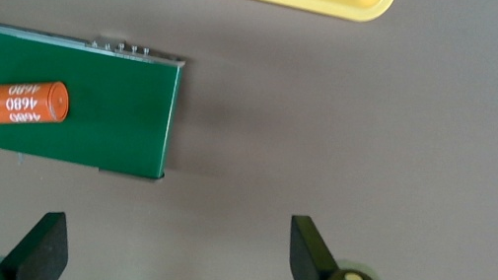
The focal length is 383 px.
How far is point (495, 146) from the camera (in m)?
0.527
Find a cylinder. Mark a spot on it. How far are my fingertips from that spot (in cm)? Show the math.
Where the fingertips would meet: pixel (182, 224), depth: about 16.4 cm
Cylinder: pixel (25, 103), depth: about 43.1 cm
Ahead = object depth - fingertip depth = 43.1 - 16.4 = 26.7 cm
Right of the fingertips: about -19.6 cm
Down from the fingertips: about -4.0 cm
Distance = sqrt(ahead^2 + right^2 + down^2) = sqrt(26.7^2 + (-19.6)^2 + (-4.0)^2) = 33.4 cm
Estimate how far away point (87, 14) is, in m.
0.492
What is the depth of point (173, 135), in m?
0.538
